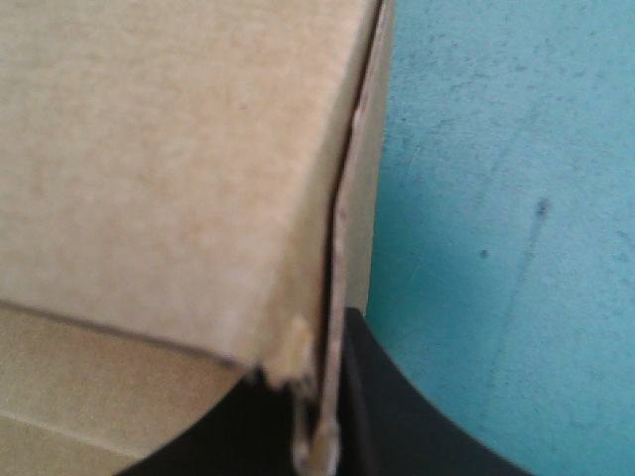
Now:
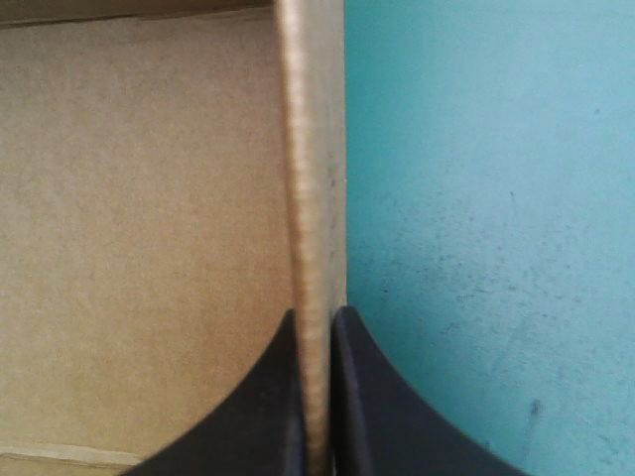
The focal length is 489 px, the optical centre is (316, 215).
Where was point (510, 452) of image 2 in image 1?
[510, 259]
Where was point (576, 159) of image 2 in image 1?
out of view
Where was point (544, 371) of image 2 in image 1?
[555, 165]
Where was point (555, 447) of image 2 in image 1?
[563, 249]
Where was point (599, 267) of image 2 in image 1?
[632, 30]
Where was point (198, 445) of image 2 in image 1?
on the gripper
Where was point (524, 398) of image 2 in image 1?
[529, 198]
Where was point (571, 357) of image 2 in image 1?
[589, 145]
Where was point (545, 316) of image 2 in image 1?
[560, 99]
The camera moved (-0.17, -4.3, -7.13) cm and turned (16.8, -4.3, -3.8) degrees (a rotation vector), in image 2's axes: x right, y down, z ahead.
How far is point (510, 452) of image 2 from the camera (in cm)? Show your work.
Match in image 1: (510, 259)
Lens distortion: small
With the camera's turn undone = (510, 259) rotated by (-16.8, 4.3, 3.8) degrees = (563, 433)
Parallax in x = 563 - 510 = 53 px
Pixels from centre = 563 - 316 = 247 px
Depth = (focal length * move right - pixels from centre * move ahead) / parallax = (489 * (-0.17) - 247 * (-7.13)) / 53 = (-83.13 - (-1761.11)) / 53 = 1677.98 / 53 = 31.7 cm
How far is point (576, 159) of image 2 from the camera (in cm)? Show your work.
Match in image 1: out of view, so can't triangulate
Depth ≈ 35.7 cm
